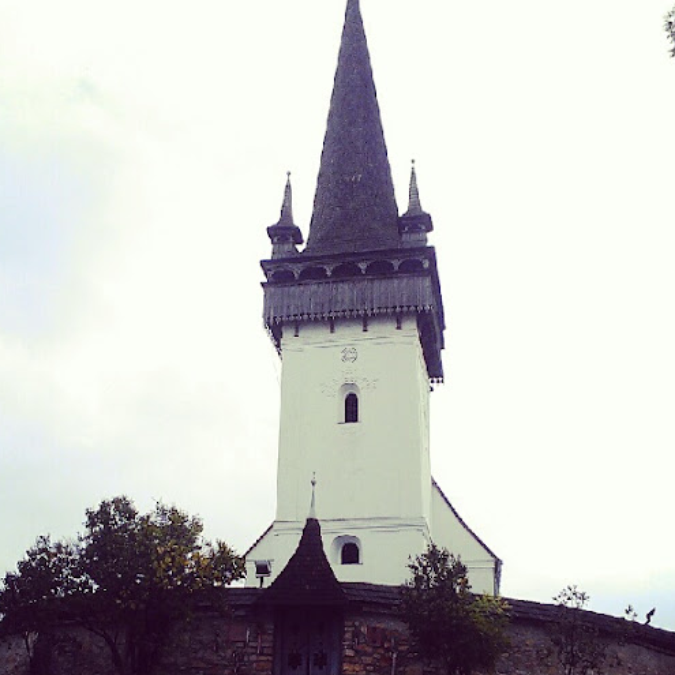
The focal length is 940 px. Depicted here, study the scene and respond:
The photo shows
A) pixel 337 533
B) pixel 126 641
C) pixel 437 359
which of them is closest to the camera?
pixel 126 641

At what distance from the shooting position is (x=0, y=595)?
2304 cm

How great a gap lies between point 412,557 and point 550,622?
776 centimetres

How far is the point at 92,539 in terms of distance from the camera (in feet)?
73.4

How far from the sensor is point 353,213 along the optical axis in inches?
1600

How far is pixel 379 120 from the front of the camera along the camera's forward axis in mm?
45183

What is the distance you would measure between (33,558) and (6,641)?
15.5 feet

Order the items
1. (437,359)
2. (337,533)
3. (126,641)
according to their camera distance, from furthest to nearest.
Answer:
(437,359) > (337,533) > (126,641)

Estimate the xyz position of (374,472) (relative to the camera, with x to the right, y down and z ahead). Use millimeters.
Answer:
(1351, 4960, 34498)

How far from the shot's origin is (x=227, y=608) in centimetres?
2345

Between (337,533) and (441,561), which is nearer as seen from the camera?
(441,561)

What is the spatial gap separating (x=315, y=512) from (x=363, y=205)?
46.1ft

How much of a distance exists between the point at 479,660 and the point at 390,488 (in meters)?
12.8

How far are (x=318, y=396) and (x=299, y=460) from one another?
2692mm

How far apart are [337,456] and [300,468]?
1.45 metres

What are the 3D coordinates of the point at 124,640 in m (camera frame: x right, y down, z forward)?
(-5.39, 7.66, 23.53)

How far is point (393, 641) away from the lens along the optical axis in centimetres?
2397

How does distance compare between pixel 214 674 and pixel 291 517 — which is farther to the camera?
pixel 291 517

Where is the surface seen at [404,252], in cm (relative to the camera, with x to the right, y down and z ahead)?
(263, -333, 3741)

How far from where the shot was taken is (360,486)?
112 feet

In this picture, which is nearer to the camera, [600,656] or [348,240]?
[600,656]

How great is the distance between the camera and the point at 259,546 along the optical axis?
3396 cm

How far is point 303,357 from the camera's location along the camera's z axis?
122 ft
